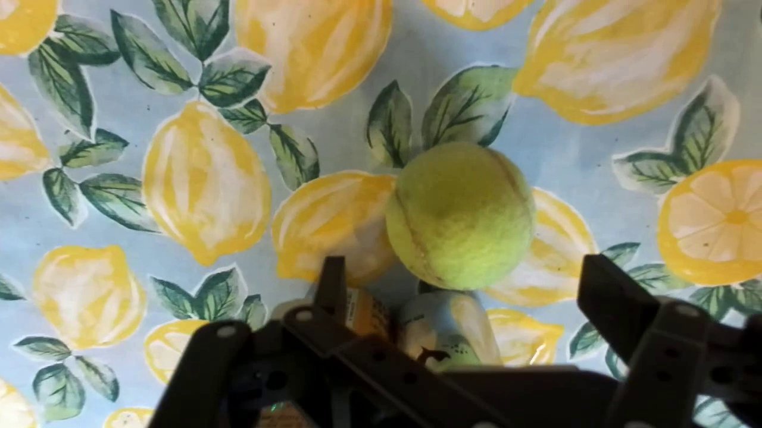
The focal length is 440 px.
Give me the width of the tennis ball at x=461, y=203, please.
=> approx. 58 millimeters
